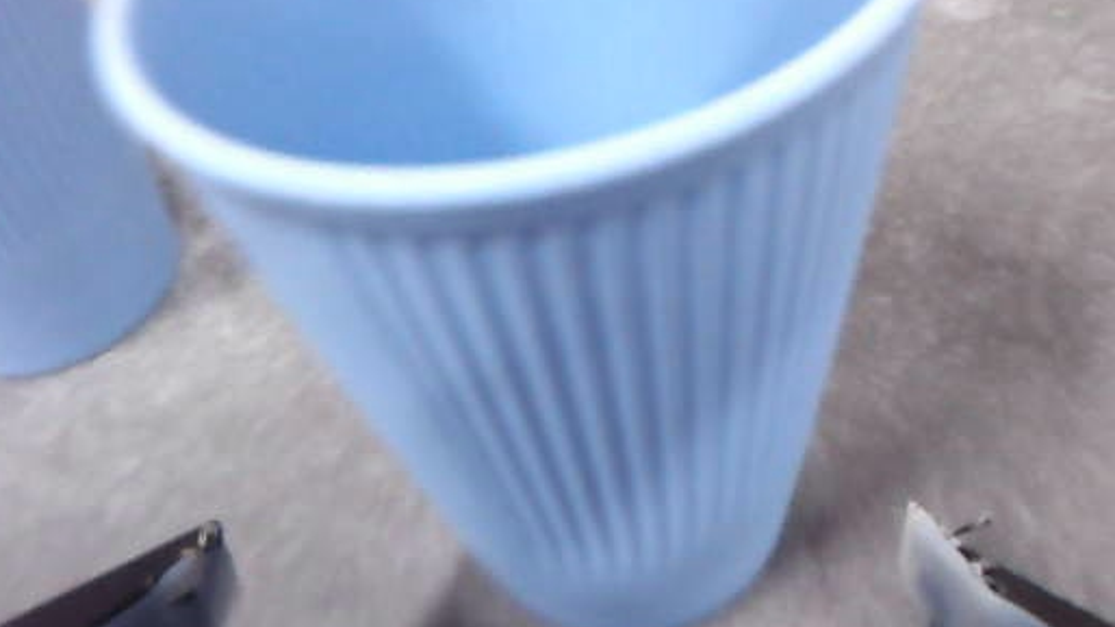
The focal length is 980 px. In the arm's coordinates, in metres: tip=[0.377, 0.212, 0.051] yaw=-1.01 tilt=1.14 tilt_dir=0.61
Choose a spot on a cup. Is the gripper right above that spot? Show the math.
Cup: pixel (586, 343)
Where the gripper would land: (578, 552)
Offset right in the picture ≈ 0.006 m
Offset up in the picture ≈ -0.010 m (measured parallel to the ground, though from here the point appears above the landing spot)
Picture right, in the arm's axes = (cos(yaw), sin(yaw)) = (cos(-1.01), sin(-1.01)) = (0.532, -0.847)
Picture up, in the arm's axes = (-sin(yaw), cos(yaw)) = (0.847, 0.532)
Move = offset right × picture right + offset up × picture up = 0.006 × (0.532, -0.847) + (-0.010) × (0.847, 0.532) = (-0.005, -0.010) m
Target = tip + move = (0.377, 0.212) + (-0.005, -0.010) = (0.372, 0.202) m
Distance to move = √((-0.005)² + (-0.010)²) = 0.011 m
Lined up (within 0.02 m)? 0.011 < 0.02, so yes
